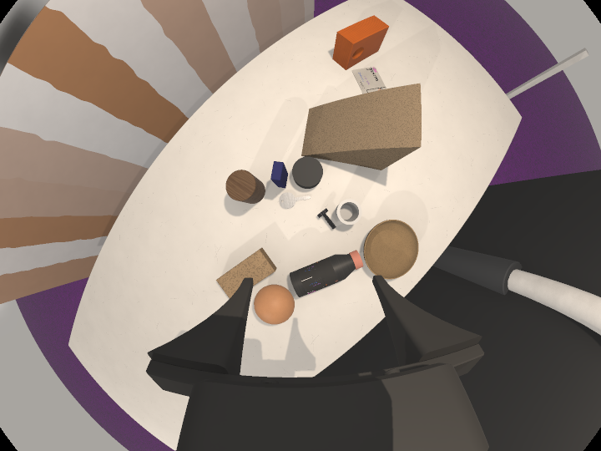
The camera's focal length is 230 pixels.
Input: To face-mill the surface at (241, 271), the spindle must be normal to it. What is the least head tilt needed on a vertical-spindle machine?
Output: 0 deg
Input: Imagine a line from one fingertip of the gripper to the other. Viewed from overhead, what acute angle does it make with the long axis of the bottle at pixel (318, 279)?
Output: 23 deg
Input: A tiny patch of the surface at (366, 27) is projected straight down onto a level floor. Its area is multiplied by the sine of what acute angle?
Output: 90 deg
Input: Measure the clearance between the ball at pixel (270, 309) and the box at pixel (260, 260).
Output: 1.1cm
